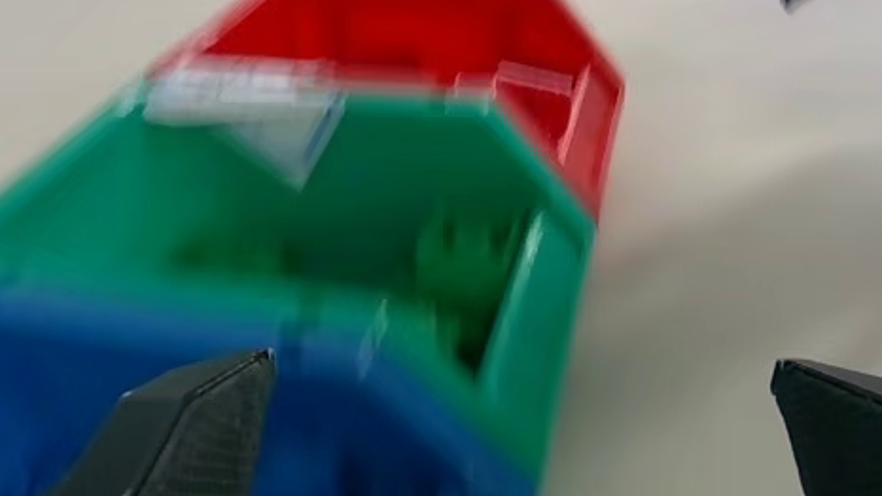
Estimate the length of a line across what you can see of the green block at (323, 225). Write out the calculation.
Physical size: about 17.7 cm
Edges: (69, 141), (573, 309)
Size in the image = sqrt((573 - 69)^2 + (309 - 141)^2) = 531 px
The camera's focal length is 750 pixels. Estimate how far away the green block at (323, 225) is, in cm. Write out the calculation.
Distance from the camera = focal length * physical size / size in the image = 750 * 17.7 / 531 = 25.0 cm
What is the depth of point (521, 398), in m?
0.203
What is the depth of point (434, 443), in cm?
16.7
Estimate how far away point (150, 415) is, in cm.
7.2
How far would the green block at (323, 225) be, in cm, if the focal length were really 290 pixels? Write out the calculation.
Distance from the camera = focal length * physical size / size in the image = 290 * 17.7 / 531 = 9.7 cm
